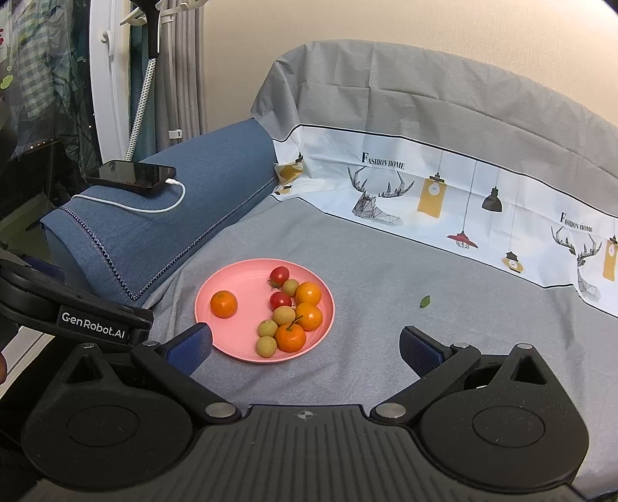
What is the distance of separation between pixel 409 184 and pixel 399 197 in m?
0.045

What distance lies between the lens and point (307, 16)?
2.295 ft

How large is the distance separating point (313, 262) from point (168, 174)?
11.52 inches

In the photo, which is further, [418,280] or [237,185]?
[237,185]

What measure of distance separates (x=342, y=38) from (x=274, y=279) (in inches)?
30.87

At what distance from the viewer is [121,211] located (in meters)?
0.344

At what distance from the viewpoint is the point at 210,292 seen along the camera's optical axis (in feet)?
1.378

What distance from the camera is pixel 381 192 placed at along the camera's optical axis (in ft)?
2.357

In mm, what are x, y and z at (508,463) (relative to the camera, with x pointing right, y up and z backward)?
(38, -38, -34)

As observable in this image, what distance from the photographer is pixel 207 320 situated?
38.5 centimetres

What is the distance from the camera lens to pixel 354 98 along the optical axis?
669 millimetres

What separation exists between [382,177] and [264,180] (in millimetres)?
305

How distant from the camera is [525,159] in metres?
0.572

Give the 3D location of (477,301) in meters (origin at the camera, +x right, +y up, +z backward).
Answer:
(0.309, -0.075, -0.458)

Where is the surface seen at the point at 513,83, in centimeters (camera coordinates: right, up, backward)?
(54.8, 46.9, -51.2)

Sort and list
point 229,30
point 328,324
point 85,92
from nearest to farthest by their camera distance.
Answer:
point 328,324 → point 229,30 → point 85,92

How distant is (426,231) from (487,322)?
274 mm

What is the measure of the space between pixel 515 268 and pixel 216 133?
0.770 meters

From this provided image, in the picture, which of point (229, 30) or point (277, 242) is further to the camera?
point (229, 30)

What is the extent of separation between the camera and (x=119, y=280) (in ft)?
1.072

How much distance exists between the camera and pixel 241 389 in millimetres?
319

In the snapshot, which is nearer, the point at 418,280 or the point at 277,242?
the point at 418,280

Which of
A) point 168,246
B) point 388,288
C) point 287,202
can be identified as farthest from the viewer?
point 287,202
